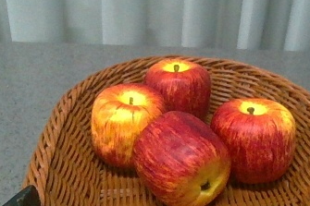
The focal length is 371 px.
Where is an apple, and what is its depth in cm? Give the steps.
Location: (183, 130)
Opposite edges: (149, 125), (215, 198)
Size in the image = √((215 - 149)² + (198 - 125)²) = 98 px
Actual size ≈ 7.3 cm
Depth = focal length · actual size / size in the image = 371 · 7.3 / 98 = 27.6 cm
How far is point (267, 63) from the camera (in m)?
0.60
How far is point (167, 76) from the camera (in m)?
0.35
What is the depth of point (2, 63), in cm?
57.2
